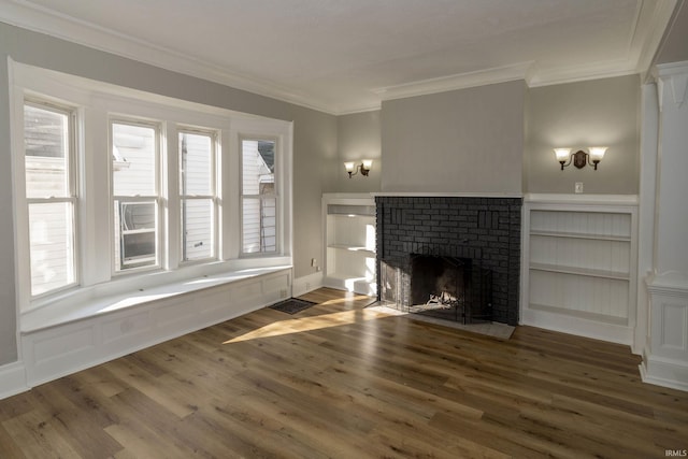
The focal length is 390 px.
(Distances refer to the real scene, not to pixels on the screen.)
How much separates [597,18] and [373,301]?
3.85 m

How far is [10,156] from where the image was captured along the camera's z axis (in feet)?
9.40

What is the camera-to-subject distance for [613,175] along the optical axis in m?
4.17

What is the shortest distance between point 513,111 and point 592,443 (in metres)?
3.25

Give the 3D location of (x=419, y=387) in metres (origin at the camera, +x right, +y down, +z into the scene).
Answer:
(0.60, 1.24, 3.08)

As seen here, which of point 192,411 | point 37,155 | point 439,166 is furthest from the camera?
point 439,166

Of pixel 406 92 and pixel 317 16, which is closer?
pixel 317 16

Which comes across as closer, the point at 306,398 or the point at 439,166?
the point at 306,398

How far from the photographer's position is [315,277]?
599 cm

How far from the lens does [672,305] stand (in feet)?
10.1

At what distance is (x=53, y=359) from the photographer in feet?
10.3

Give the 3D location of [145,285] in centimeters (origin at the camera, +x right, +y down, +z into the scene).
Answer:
(-214, 60, 423)

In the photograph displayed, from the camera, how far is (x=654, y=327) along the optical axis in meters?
3.14

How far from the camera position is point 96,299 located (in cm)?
379

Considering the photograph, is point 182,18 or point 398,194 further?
point 398,194

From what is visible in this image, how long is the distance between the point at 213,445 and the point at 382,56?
3.59 m

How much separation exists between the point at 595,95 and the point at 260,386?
4.43 metres

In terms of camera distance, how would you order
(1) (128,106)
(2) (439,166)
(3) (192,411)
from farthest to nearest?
1. (2) (439,166)
2. (1) (128,106)
3. (3) (192,411)

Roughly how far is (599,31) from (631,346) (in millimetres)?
2943

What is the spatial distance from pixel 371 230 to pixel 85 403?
13.0ft

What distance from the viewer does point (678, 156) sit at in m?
3.07

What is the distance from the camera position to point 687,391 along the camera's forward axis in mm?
3014

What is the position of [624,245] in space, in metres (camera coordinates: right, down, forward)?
(2.95, 0.17, 4.12)
